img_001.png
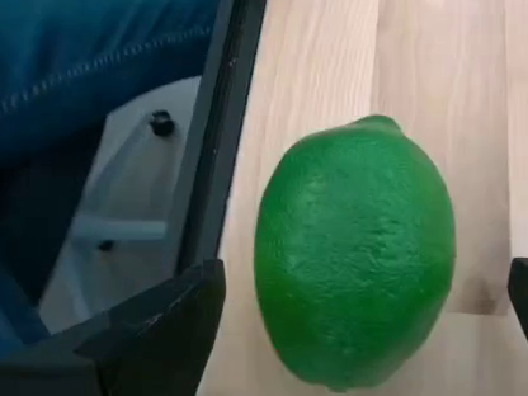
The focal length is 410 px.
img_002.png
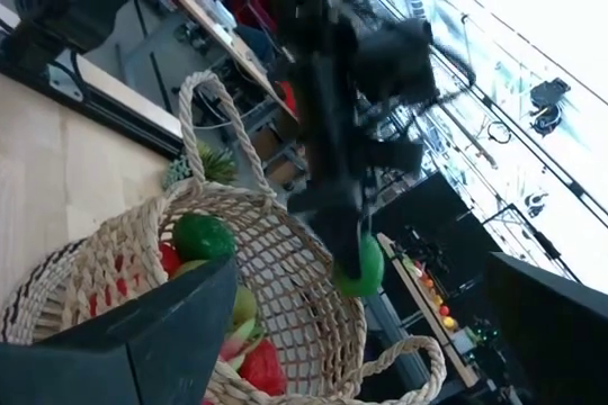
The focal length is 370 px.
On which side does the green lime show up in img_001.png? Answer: right
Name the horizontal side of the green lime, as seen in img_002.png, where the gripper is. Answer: right
